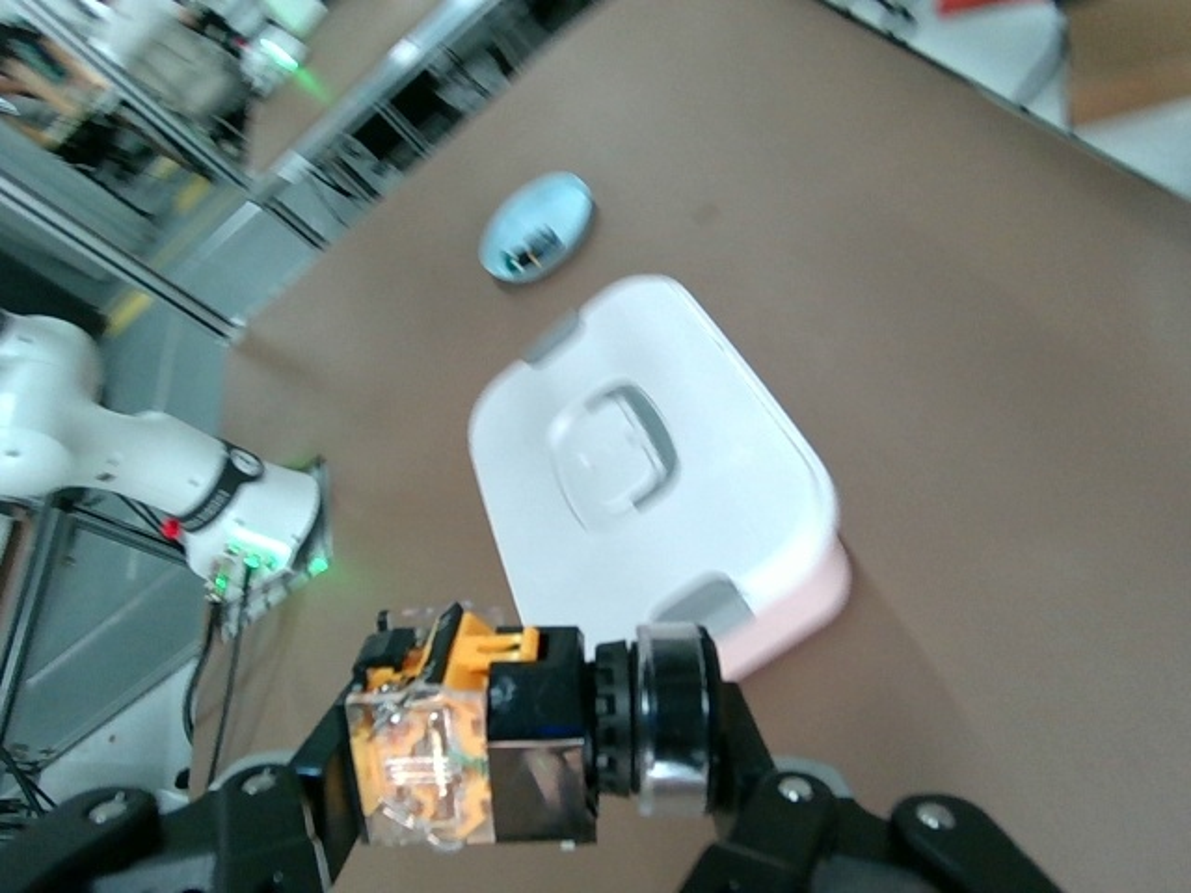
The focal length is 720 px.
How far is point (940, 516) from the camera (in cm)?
55.3
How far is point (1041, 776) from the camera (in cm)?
44.4
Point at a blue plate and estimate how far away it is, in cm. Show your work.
Pixel: (540, 227)
Edge pixels: (492, 274), (584, 182)
Apparent span = sqrt((584 - 492)^2 + (274 - 182)^2) = 130 px
Actual span ≈ 18.4 cm
Depth = focal length * actual span / apparent span = 720 * 18.4 / 130 = 101.9 cm
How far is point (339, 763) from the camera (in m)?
0.12
